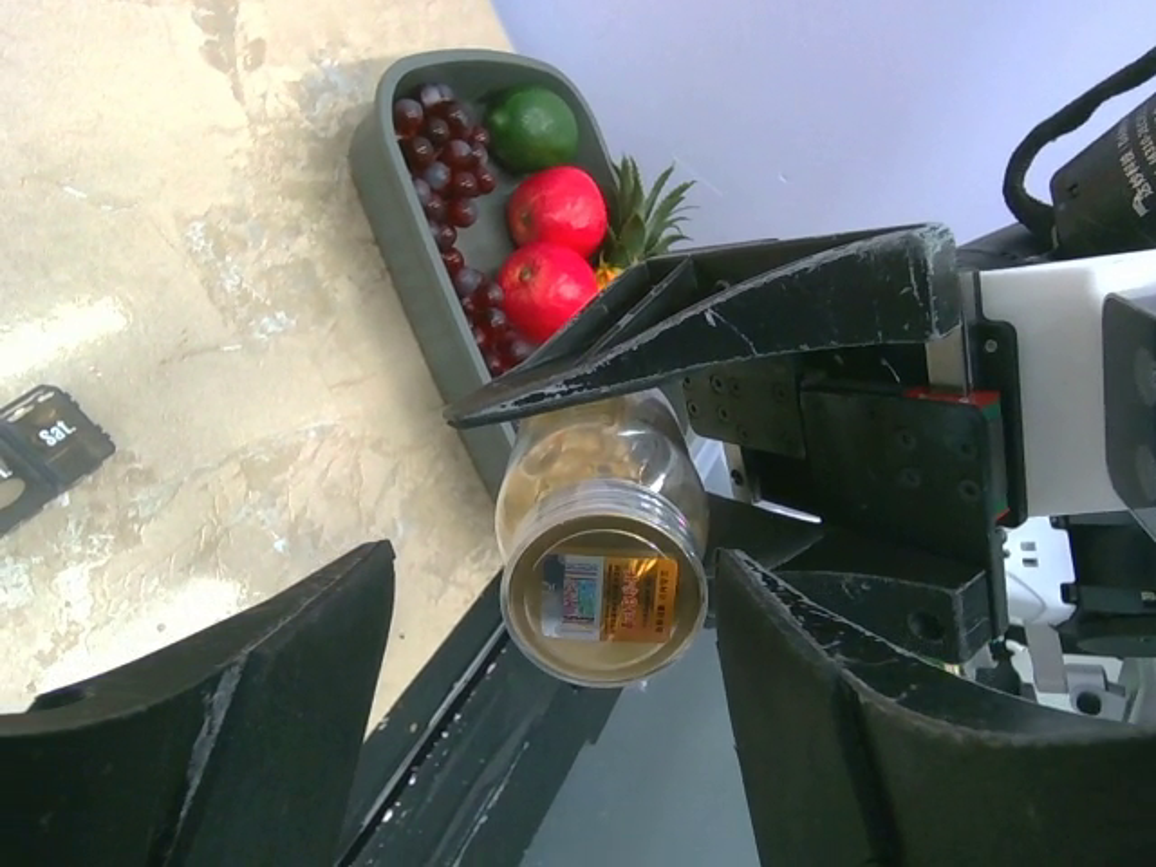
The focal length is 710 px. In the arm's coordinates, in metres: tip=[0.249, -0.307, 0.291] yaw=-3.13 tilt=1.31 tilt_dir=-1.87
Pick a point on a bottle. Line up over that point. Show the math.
Bottle: pixel (600, 522)
Spot straight below the gripper: (550, 555)
Offset right in the image ≈ -0.008 m, ignoring height (the point only appears right of the landing spot because of the viewpoint)
Offset up in the image ≈ 0.003 m
Image right, in the arm's axes = (cos(yaw), sin(yaw)) = (cos(-3.13), sin(-3.13)) = (-1.000, -0.012)
Image up, in the arm's axes = (-sin(yaw), cos(yaw)) = (0.012, -1.000)
Move = offset right × image right + offset up × image up = -0.008 × (-1.000, -0.012) + 0.003 × (0.012, -1.000) = (0.008, -0.003) m
Target = tip + move = (0.249, -0.307) + (0.008, -0.003) = (0.257, -0.310) m
Distance to move = √(0.008² + (-0.003)²) = 0.009 m
Already lined up (within 0.02 m)? 0.009 < 0.02, so yes
